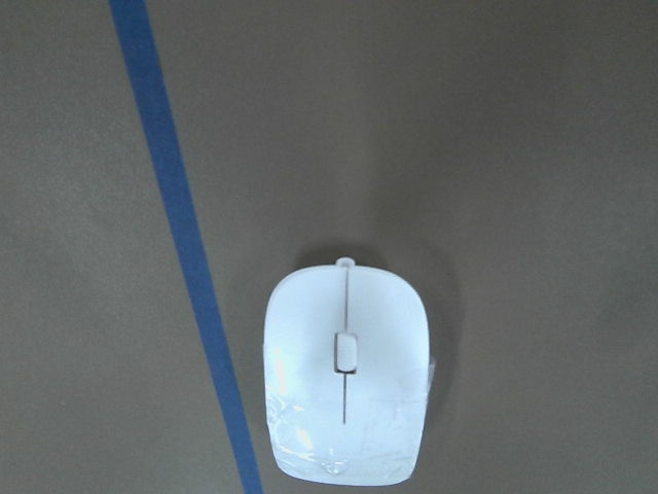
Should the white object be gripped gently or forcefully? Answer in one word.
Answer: Gently
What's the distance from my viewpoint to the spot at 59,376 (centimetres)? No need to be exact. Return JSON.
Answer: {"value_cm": 20}
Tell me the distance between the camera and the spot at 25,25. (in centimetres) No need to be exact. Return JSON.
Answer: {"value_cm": 13}
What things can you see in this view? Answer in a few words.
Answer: A white computer mouse and a blue strip
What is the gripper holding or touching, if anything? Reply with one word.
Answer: Nothing
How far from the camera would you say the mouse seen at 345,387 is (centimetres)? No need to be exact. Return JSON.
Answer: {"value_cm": 16}
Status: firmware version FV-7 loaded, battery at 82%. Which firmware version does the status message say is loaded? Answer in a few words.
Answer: Version FV-7
